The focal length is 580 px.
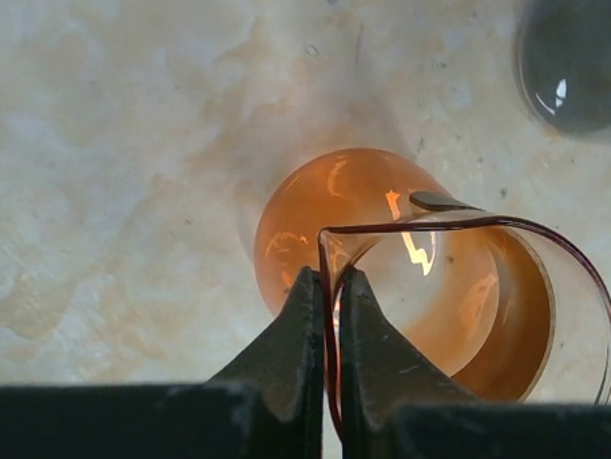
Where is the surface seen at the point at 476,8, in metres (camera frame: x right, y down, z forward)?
(0.079, -0.101, 0.258)

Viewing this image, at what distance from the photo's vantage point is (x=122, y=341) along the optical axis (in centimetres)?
27.4

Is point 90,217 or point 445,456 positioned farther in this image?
point 90,217

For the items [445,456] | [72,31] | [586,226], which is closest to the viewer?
[445,456]

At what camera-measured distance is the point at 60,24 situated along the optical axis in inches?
8.98

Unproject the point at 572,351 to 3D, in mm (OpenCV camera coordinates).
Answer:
(155, 71, 329)

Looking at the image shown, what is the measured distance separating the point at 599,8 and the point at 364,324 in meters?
0.245

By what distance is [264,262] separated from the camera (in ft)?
0.842

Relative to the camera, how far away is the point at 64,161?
24.4 cm

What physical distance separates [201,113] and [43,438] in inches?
8.93

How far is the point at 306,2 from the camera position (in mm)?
243

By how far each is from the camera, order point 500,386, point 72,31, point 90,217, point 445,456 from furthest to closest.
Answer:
point 90,217, point 72,31, point 500,386, point 445,456

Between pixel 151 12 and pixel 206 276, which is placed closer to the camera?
pixel 151 12

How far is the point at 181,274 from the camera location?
0.883 feet

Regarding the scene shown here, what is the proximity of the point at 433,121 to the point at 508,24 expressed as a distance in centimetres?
5.7

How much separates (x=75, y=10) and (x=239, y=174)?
93 mm

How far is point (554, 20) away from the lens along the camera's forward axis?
0.876 feet

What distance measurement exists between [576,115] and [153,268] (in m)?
0.221

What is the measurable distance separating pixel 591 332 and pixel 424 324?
0.189 m

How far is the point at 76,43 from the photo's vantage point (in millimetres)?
231

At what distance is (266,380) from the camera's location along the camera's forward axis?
3.19 inches

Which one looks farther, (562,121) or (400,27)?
(562,121)

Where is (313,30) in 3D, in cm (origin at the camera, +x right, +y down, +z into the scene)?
(0.4, -8.6, 24.7)
